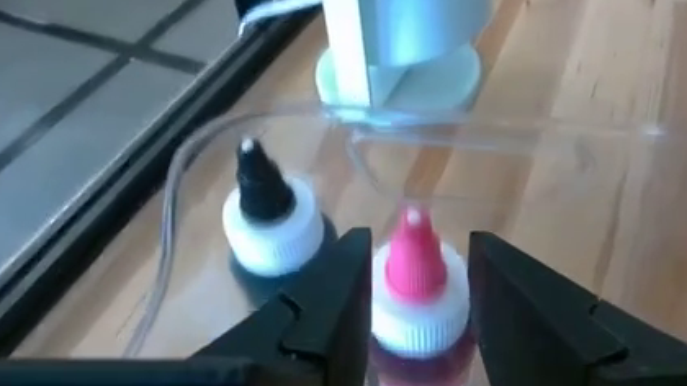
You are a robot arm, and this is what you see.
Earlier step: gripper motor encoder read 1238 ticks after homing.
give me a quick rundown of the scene Black gripper fingers are on either side of a bottle with a pink tip and white cap, and a similar bottle with a black tip stands nearby. A clear plastic container edge shows around them on a wooden surface. There's a white object with a round base behind, and grey tiles off to the left.
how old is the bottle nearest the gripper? can't tell from the photo
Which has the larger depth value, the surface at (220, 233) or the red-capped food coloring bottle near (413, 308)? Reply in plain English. It would be the surface at (220, 233).
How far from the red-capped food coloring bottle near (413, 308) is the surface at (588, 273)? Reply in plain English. I get 6.3 in.
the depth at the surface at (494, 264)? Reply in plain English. It's roughly 3.5 in from the lens.
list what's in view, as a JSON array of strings ["bottle with pink tip", "bottle with black tip", "clear plastic container", "white object with a round base", "black gripper fingers", "wooden surface", "grey tiles"]
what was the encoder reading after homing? 1238 ticks
